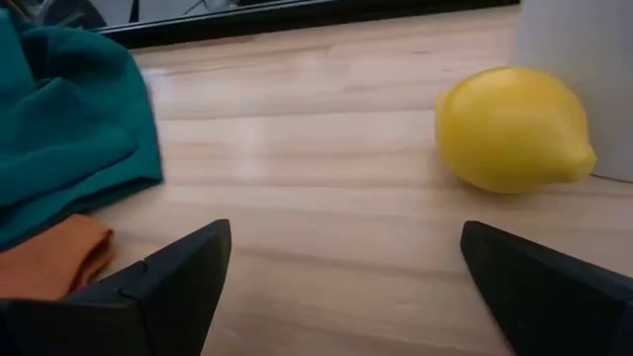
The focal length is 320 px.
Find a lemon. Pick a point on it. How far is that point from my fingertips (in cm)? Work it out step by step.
Where the fingertips would meet: pixel (344, 236), depth ≈ 10.9 cm
Lemon: pixel (512, 129), depth ≈ 9.4 cm
Ahead = object depth − fingertip depth = 9.4 − 10.9 = -1.5 cm
Right of the fingertips ≈ 4.8 cm
Down from the fingertips ≈ -3.4 cm
Straight-line distance = √(ahead² + right² + down²) = √((-1.5)² + 4.8² + (-3.4)²) = 6.1 cm
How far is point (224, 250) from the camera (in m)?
0.098
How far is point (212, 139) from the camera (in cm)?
17.3
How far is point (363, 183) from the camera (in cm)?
13.2
